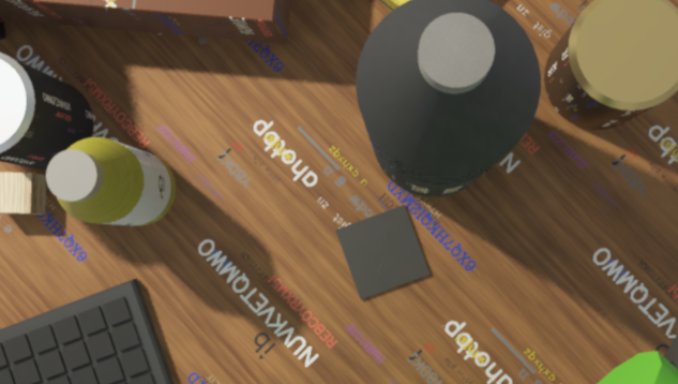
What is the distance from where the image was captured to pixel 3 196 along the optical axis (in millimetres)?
682

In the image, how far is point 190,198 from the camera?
0.702 m

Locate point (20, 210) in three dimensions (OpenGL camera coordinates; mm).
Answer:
(-224, -13, -681)

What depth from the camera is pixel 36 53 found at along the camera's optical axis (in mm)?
716

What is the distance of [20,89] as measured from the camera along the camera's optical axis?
58.9 cm

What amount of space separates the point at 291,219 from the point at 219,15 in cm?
15.6

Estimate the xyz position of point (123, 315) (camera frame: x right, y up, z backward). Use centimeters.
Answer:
(-15.2, -8.7, -68.4)

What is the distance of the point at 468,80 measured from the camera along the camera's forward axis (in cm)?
38.2

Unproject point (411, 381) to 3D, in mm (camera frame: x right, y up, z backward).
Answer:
(51, -134, -685)

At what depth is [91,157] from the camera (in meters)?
0.565

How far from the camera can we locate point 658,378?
405 mm

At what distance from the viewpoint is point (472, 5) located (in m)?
0.443

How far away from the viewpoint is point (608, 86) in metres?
0.577
